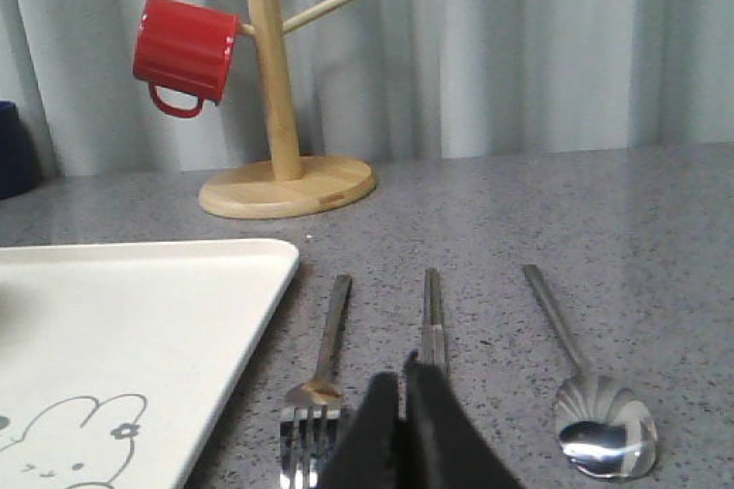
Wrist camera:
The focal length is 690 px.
- If this photo were flipped vertically, would the spoon near (604,427) appear on the right or left side of the gripper?
- Right
- To guard the fork near (311,403) against a sideways collision with the handle near (545,296), on which side of the fork near (311,403) should a bumper go, right or left?
- Right
- Someone told to hand over the left one of the handle near (545,296) and the fork near (311,403), as seen in this photo, gives the handle near (545,296). Was that wrong?
- Yes
- In OpenGL-style texture coordinates with v = 0 at the bottom of the image, which has the greater v, the fork near (311,403) or the handle near (545,296)?
- The handle
